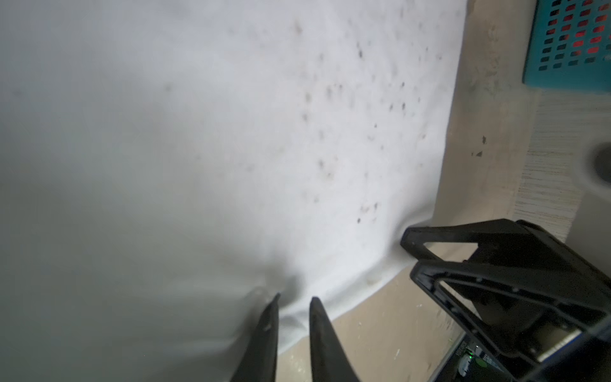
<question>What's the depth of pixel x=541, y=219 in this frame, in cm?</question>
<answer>Depth: 49.3 cm.</answer>
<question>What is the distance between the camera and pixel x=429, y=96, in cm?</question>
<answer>Somewhere near 13.6 cm.</answer>
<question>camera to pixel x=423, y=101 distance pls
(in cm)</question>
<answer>It's about 13.3 cm away.</answer>
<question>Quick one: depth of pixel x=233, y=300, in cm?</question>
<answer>It's about 8.5 cm away.</answer>
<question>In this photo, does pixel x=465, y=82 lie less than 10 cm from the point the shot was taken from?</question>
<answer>no</answer>
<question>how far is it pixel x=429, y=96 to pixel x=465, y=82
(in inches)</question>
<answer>Approximately 4.1 in.</answer>
